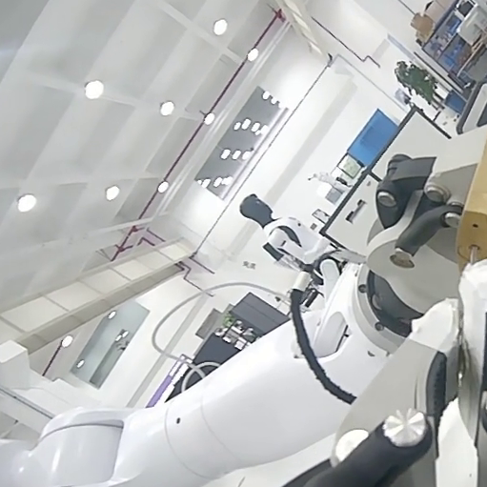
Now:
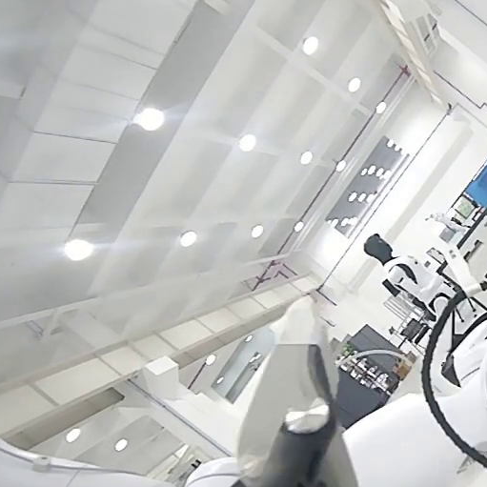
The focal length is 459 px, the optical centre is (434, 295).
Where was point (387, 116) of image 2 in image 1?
[260, 65]
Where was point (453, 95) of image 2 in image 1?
[333, 45]
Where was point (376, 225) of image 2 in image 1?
[254, 185]
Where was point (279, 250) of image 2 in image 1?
[141, 214]
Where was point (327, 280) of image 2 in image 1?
[201, 246]
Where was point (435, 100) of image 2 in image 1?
[314, 49]
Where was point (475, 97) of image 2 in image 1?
[357, 49]
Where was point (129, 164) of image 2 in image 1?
out of view
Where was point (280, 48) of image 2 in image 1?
out of view
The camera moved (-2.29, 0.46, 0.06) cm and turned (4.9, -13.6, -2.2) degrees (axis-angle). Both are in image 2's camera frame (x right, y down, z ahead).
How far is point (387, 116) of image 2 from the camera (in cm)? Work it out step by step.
Same point in image 1: (260, 65)
Lens distortion: too large to triangulate
Depth by eye ≈ 572.0 cm
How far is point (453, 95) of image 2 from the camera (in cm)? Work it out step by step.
Same point in image 1: (333, 45)
Lens distortion: small
Corrected for the turn = (333, 45) rotated by (-4.9, 13.6, 2.2) degrees = (454, 97)
Disparity in y = 97 − 95 = 2 px, too small to triangulate
Depth by eye ≈ 554.1 cm
